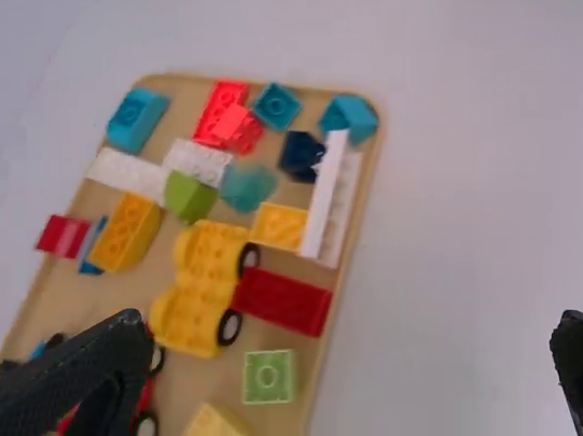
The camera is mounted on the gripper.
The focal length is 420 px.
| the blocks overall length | 68 millimetres |
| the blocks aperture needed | 32 millimetres |
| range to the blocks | 292 millimetres |
